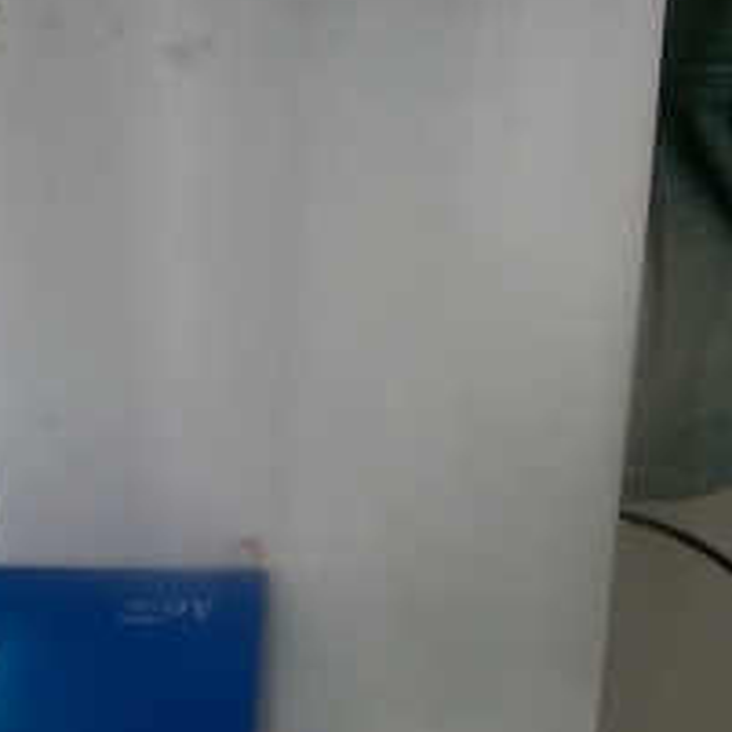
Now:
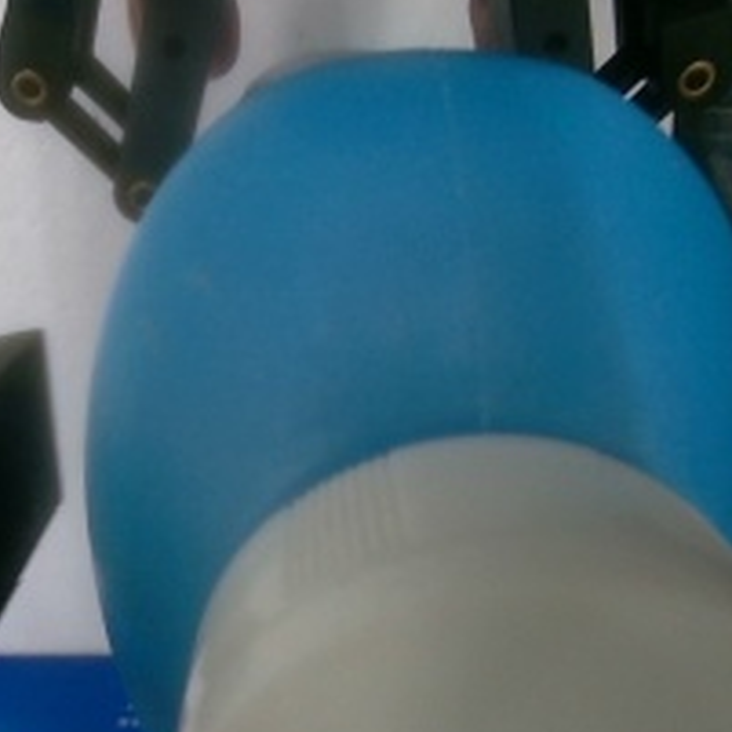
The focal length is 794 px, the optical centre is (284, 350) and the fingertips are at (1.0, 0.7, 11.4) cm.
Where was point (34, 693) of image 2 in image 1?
[24, 596]
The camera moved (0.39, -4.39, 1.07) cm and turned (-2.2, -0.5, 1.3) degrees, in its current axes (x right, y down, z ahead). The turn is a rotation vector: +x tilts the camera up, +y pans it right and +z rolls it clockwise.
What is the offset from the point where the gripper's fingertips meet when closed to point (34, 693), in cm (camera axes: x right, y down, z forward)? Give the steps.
Match in image 1: (24, 596)
Lens distortion: small
Corrected for the turn = (24, 596) rotated by (2.2, 0.5, -1.3) degrees = (40, 568)
Parallax in y = 568 − 693 = -125 px
Pixels from centre = 568 − 350 = 218 px
Depth = (focal length × move down − pixels from centre × move ahead) ÷ parallax = (794 × (-4.39) − 218 × 1.07) ÷ (-125) = (-3485.66 − 233.26) ÷ (-125) = -3718.92 ÷ (-125) = 29.8 cm
Right of the camera ≈ -9.5 cm
Down from the camera ≈ 13.0 cm
Offset = (right, down, depth) − fingertips = (-9.5, 13.0, 29.8) − (1.0, 0.7, 11.4) = (-10.5, 12.3, 18.4) cm
Between the fingers? no
